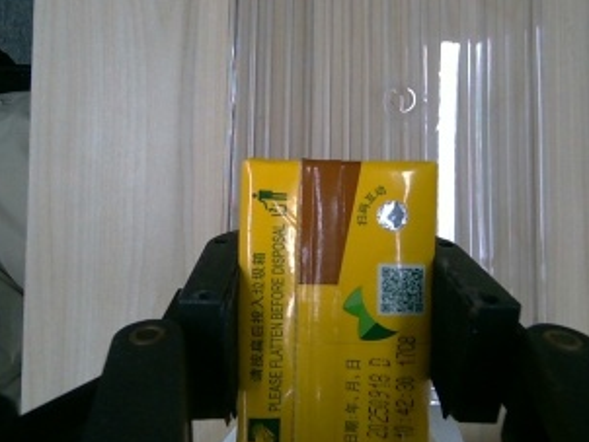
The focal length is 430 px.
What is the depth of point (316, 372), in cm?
7.3
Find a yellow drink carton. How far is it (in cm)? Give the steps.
Location: (338, 310)
Edges: (240, 311), (429, 313)
Span in pixels = √((429 - 240)² + (313 - 311)²) = 189 px
True span ≈ 3.3 cm
Depth = focal length × true span / span in pixels = 430 × 3.3 / 189 = 7.5 cm
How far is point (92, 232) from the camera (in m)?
0.213
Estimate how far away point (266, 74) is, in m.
0.221
